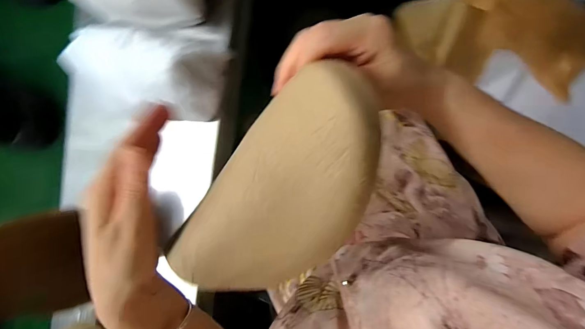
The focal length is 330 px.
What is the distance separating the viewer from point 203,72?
393mm

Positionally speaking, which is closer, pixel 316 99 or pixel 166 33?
pixel 316 99

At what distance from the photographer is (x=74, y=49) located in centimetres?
44.7

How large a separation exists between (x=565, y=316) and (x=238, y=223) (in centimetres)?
22.2

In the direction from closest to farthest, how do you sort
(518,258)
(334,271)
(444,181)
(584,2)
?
(518,258), (334,271), (444,181), (584,2)

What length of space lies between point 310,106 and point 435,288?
0.172 metres

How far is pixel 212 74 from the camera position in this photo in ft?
1.336

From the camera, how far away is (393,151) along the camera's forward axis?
56.5 cm

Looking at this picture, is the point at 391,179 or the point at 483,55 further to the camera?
the point at 483,55

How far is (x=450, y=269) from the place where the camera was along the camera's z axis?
0.876 ft

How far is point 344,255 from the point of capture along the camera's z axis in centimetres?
37.6

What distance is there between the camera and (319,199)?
0.726ft

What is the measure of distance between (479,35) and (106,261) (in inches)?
28.91

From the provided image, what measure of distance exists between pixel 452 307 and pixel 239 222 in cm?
17.0

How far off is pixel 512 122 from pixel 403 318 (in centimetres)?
18.4

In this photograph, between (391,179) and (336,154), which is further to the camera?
(391,179)

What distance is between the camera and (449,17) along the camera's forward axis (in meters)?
0.617

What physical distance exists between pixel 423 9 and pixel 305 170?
1.892 feet

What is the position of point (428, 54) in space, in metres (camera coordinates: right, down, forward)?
(0.270, -0.217, 0.648)

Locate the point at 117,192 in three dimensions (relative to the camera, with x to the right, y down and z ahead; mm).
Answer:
(-118, 19, 220)

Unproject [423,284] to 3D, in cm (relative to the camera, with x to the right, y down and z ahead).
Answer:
(10.6, 9.6, 26.3)

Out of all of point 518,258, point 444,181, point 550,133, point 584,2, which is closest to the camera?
point 518,258

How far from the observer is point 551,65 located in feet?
2.146
